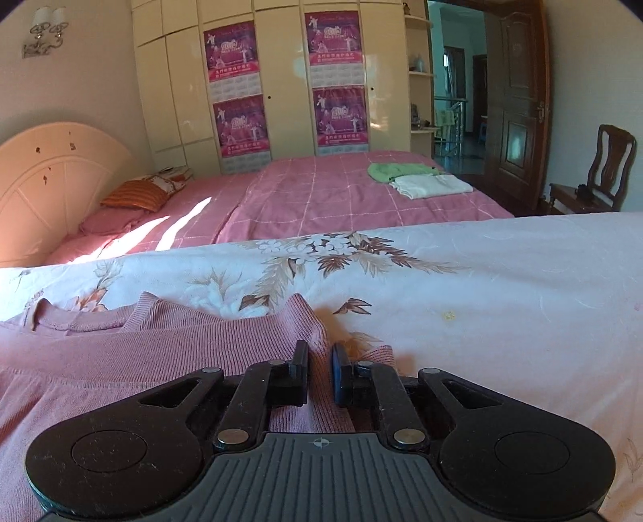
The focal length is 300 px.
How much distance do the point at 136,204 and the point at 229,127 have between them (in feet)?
3.320

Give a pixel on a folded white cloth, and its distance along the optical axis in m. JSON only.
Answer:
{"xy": [430, 186], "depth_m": 1.019}

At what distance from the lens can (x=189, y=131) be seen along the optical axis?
1908 millimetres

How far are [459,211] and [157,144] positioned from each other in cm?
219.2

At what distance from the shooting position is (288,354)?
0.139 metres

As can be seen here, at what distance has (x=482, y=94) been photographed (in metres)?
4.162

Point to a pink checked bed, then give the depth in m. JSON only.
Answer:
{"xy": [322, 193], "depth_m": 1.087}

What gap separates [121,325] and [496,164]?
326.0 cm

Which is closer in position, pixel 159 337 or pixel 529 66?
pixel 159 337

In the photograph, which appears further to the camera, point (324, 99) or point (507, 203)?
point (507, 203)

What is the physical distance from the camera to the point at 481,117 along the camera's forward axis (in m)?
4.104

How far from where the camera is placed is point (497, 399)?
66 mm

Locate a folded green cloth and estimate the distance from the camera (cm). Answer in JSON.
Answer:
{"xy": [398, 171], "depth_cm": 120.3}

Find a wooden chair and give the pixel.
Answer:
[603,177]

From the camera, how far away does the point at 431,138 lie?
2370 mm

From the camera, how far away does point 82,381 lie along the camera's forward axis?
0.474 feet

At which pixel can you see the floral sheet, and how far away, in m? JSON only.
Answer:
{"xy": [482, 281], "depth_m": 0.194}

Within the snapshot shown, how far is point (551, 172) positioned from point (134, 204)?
117.66 inches

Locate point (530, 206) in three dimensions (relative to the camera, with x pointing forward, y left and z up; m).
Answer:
(2.172, -1.857, 0.645)

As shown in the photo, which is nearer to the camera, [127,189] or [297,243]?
[297,243]

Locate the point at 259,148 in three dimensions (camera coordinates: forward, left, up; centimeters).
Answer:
(203.6, 47.1, 95.6)

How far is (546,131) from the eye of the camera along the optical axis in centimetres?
171.0
